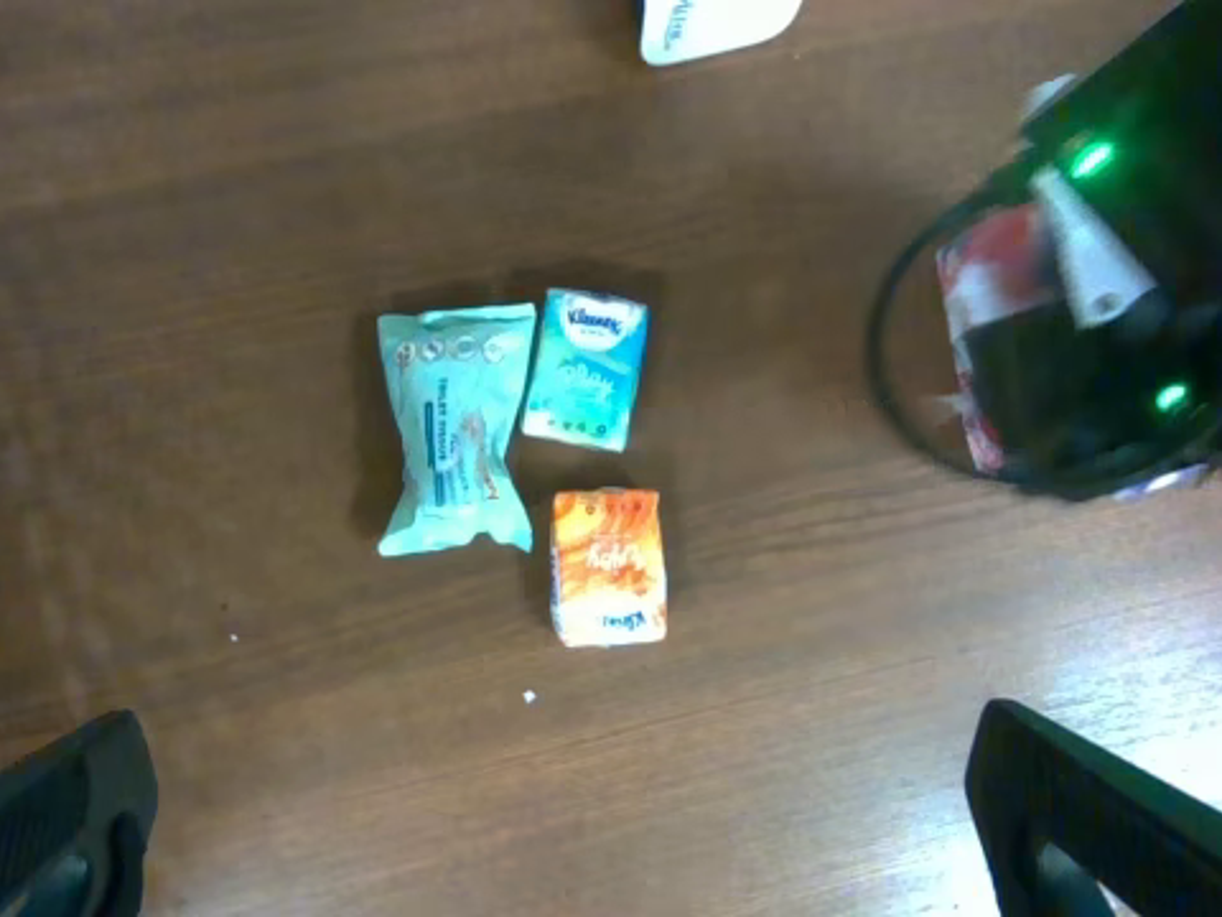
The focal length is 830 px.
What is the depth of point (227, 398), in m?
0.427
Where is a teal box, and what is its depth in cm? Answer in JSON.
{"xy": [596, 327], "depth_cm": 41.3}
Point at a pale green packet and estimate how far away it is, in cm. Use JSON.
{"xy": [454, 352], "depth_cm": 39.6}
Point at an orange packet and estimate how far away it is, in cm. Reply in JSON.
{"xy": [607, 531], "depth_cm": 40.6}
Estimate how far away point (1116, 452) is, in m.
0.272
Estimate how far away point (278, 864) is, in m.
0.410
